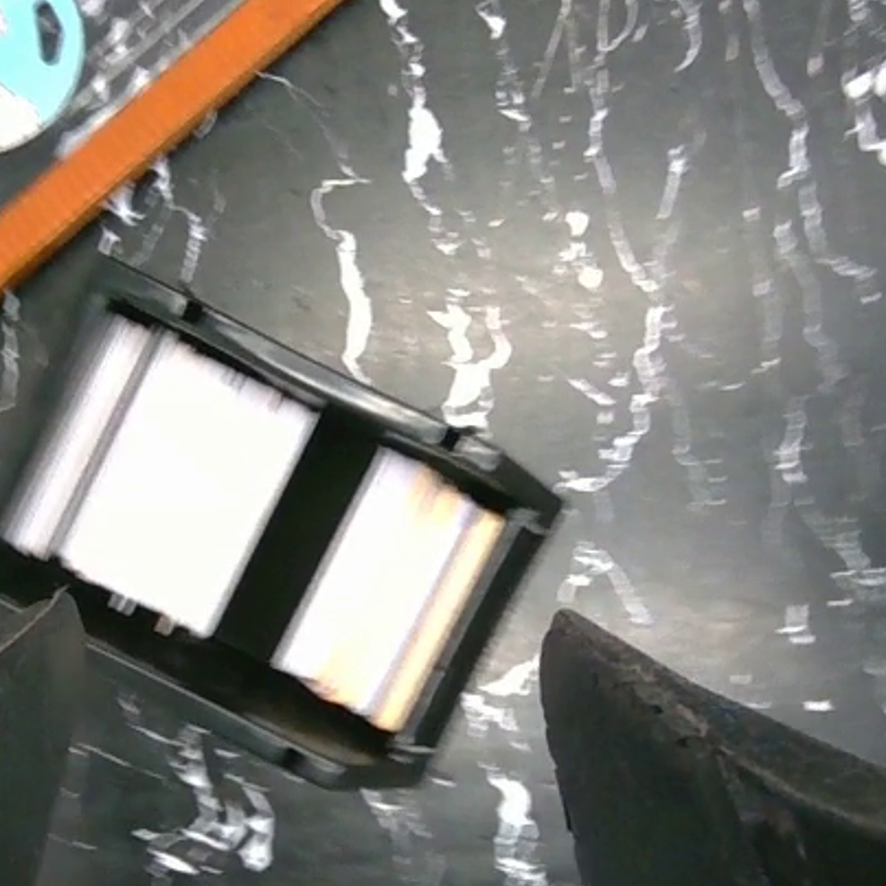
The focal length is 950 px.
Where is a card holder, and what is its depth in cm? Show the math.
Location: (286, 536)
Edge pixels: (38, 438), (483, 651)
Size in the image = sqrt((483 - 38)^2 + (651 - 438)^2) = 493 px
True size: about 17.2 cm
Depth = focal length * true size / size in the image = 950 * 17.2 / 493 = 33.1 cm
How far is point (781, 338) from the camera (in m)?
0.38
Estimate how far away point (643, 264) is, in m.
0.37
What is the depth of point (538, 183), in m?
0.37
